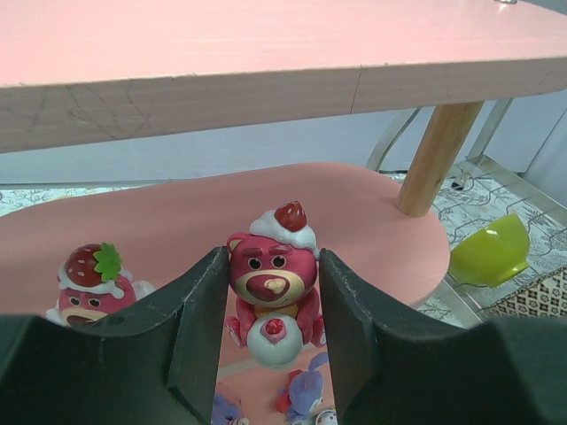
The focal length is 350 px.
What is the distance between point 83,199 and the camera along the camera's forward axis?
0.285m

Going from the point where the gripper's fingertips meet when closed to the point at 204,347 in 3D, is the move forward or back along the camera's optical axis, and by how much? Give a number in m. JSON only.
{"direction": "back", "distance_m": 0.049}

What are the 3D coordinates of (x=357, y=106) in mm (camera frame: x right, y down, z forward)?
(26, -34, 110)

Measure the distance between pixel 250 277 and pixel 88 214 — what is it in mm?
199

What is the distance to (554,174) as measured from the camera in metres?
0.683

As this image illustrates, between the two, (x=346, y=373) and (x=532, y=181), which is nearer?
(x=346, y=373)

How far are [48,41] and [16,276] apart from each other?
0.191m

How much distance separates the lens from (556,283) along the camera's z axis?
0.359 m

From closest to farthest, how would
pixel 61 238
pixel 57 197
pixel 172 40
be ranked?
pixel 172 40 → pixel 61 238 → pixel 57 197

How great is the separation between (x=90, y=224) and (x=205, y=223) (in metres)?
0.087

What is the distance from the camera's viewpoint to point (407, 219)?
306mm

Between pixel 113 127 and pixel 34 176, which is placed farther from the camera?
pixel 34 176

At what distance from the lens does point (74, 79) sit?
3.03 inches

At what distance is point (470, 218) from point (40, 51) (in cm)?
67.9

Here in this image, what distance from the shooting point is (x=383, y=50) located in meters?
0.114

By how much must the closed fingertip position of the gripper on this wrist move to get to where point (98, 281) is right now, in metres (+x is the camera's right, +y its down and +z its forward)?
(-0.081, 0.012, 0.011)

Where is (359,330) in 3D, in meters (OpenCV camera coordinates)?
(0.019, 0.026, 0.078)

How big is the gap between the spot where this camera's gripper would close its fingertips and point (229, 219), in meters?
0.140

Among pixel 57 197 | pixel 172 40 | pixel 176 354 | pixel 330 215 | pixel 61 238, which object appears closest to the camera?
pixel 176 354

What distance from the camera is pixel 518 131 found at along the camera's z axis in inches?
26.67

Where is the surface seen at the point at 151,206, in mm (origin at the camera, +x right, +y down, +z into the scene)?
(-103, -7, 286)

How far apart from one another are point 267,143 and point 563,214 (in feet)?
1.648

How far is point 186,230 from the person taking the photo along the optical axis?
0.884 feet

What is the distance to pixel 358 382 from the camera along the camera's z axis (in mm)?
79

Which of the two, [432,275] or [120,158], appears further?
[120,158]

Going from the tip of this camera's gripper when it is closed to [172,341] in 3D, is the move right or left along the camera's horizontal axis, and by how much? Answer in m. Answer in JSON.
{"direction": "left", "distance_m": 0.020}

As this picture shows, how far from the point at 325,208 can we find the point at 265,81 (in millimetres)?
219
